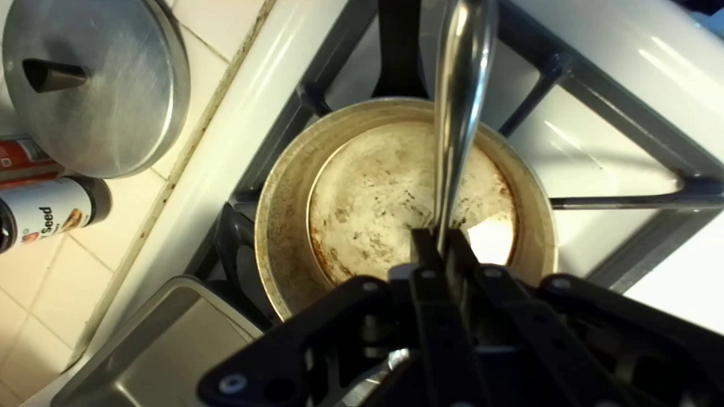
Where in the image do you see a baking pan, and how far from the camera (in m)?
(169, 338), 0.363 m

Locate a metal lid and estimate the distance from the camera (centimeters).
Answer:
(124, 108), 31.0 centimeters

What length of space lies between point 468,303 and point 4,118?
43.7cm

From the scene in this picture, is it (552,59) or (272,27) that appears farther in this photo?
(272,27)

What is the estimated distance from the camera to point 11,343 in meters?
0.448

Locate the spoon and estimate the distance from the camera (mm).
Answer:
[465,63], 142 mm

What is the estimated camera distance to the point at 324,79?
0.298m

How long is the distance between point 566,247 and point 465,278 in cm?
21.2

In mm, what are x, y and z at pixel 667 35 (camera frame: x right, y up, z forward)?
(172, 97, 236)

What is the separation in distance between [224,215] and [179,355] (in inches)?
5.42

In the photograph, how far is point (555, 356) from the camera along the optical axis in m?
0.085

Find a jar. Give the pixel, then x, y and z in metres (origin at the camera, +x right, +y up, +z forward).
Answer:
(47,211), at (-0.238, -0.004, 0.311)

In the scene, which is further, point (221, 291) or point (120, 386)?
point (120, 386)

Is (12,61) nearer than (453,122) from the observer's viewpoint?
No

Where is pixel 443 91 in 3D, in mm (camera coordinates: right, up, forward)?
(28, 41, 149)

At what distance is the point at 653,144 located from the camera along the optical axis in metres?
0.252

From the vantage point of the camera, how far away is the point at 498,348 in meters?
0.098

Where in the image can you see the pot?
(282, 226)

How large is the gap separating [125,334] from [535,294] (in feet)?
0.990

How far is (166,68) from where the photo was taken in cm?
29.6

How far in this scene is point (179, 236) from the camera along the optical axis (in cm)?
36.8

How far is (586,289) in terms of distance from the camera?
11.7 cm
